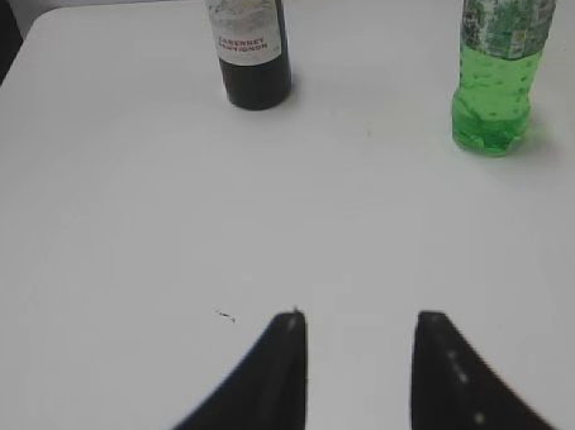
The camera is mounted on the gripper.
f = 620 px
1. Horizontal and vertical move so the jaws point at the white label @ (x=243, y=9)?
left: 8.5 centimeters, then up: 3.8 centimeters
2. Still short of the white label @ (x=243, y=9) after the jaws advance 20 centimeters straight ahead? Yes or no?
yes
